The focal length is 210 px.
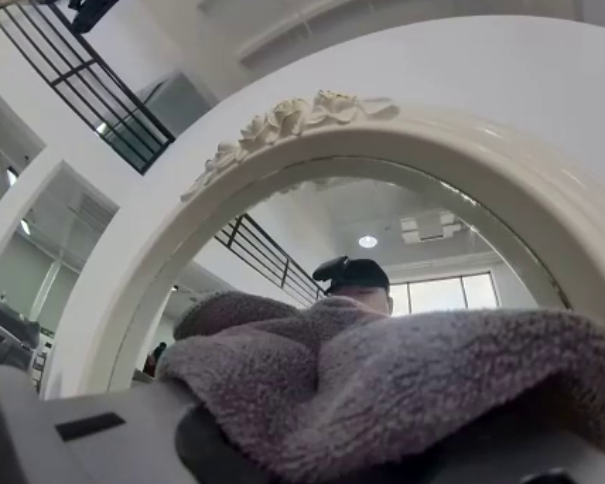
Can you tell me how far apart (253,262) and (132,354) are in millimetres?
3488

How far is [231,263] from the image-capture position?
3173 millimetres

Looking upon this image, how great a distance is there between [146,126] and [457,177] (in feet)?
11.638

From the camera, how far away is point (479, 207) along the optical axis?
111 mm

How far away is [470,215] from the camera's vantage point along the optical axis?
12.5 cm

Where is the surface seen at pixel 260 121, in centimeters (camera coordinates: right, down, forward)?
(-5.5, -15.7, 25.8)

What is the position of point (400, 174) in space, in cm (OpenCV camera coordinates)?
(8.6, -6.0, 17.4)

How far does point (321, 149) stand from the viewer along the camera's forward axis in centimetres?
22.4

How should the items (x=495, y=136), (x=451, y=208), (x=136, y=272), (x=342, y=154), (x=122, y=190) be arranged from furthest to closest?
(x=122, y=190) > (x=136, y=272) > (x=342, y=154) > (x=451, y=208) > (x=495, y=136)

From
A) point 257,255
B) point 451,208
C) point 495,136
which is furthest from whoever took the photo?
point 257,255

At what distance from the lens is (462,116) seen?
0.114 meters

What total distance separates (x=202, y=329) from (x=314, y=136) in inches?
8.02

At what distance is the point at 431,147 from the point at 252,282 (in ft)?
11.615

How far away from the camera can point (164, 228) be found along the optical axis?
0.933ft

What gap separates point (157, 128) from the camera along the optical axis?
247.5 cm

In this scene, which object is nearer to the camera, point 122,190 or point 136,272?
point 136,272

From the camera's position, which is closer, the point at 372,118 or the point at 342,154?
the point at 372,118

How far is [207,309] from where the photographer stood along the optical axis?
110 mm

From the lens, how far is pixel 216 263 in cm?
294.8

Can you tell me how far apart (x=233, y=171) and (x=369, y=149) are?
0.179m

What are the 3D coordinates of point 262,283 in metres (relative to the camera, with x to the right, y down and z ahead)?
(-0.706, 0.724, 3.670)

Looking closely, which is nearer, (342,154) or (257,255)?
(342,154)

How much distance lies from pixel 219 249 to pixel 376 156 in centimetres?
314.1
